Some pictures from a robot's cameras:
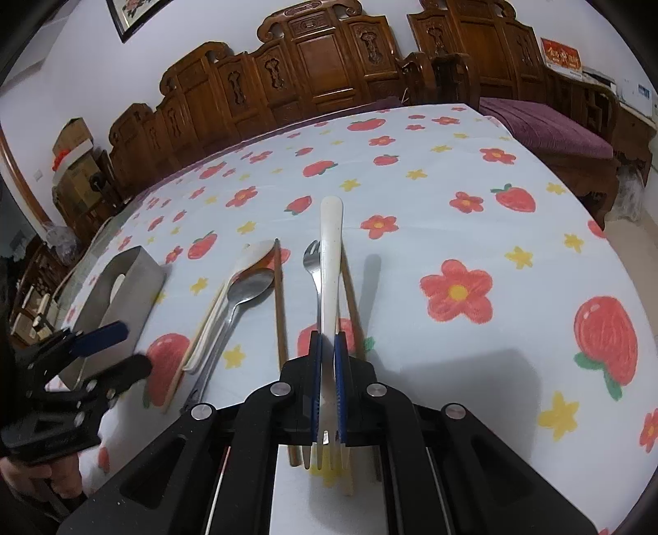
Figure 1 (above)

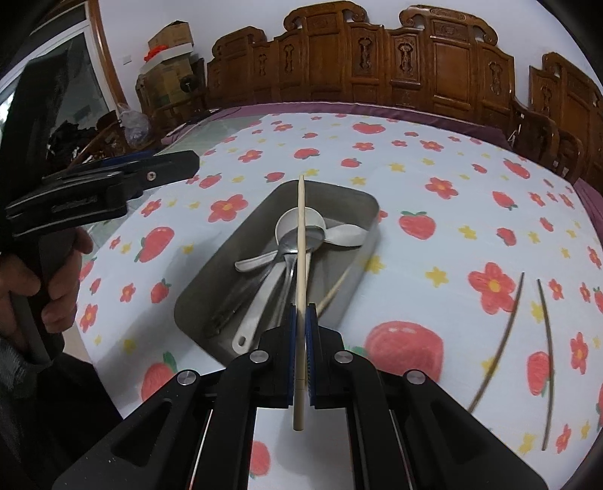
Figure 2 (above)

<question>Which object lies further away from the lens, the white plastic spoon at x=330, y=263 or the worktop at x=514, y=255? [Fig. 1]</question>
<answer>the worktop</answer>
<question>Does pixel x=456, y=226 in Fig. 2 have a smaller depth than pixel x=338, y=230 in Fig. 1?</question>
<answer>no</answer>
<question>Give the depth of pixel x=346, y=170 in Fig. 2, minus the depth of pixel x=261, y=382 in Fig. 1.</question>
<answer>20.4 cm</answer>
